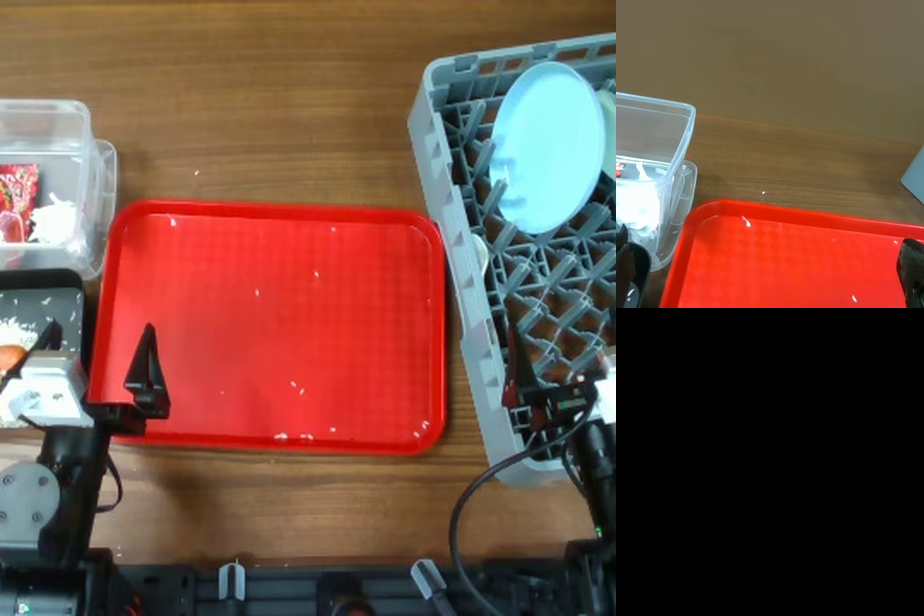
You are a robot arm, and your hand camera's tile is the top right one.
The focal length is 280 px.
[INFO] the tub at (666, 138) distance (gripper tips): 12.5 in.
